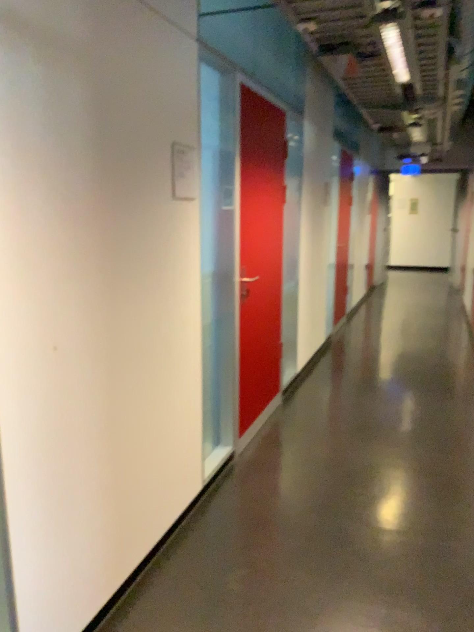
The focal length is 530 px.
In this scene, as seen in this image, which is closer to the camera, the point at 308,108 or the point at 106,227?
the point at 106,227

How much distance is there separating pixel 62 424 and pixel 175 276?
0.83 metres

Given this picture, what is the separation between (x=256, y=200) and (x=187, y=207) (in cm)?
92

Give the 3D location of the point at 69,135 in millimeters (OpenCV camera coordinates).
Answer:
(-482, -500, 1535)

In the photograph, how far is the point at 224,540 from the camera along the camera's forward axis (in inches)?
92.5

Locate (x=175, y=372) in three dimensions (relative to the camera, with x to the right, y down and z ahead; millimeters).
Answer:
(-262, 275, 2299)

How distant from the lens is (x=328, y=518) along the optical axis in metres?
2.52

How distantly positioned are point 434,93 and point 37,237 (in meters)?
3.81

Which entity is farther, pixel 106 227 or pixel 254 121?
pixel 254 121

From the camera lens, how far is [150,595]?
2.01 m

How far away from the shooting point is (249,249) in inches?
121

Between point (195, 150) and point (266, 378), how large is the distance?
5.06 ft

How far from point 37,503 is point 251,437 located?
202cm

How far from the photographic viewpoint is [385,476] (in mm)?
2910

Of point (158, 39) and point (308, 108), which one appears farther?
point (308, 108)

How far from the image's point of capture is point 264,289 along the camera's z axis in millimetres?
3158

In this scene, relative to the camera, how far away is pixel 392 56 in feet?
9.35

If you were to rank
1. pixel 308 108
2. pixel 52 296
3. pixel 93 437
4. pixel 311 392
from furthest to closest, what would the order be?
pixel 311 392 → pixel 308 108 → pixel 93 437 → pixel 52 296

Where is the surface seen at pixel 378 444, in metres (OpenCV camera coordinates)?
(0.89, 0.85, 3.33)

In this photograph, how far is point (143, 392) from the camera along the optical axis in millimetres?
1990

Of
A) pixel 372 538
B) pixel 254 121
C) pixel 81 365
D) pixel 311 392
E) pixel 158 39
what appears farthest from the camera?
pixel 311 392

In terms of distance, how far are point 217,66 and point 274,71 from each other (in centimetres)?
144

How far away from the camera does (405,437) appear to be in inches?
135
